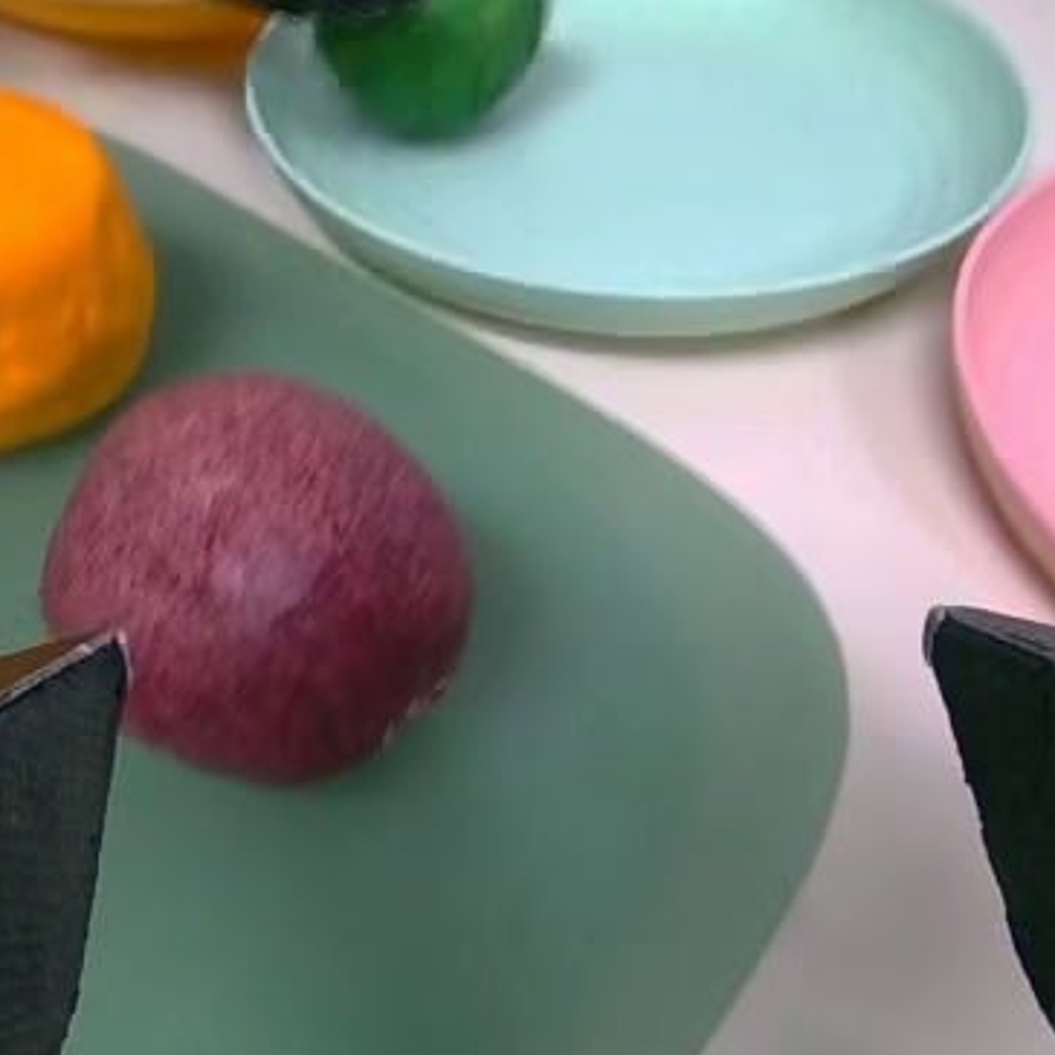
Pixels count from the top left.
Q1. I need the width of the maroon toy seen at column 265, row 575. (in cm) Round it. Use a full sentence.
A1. The span of the maroon toy seen at column 265, row 575 from edge to edge is 6 cm.

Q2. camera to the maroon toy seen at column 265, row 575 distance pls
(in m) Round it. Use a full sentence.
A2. From where the picture was taken, the maroon toy seen at column 265, row 575 is about 0.15 m away.

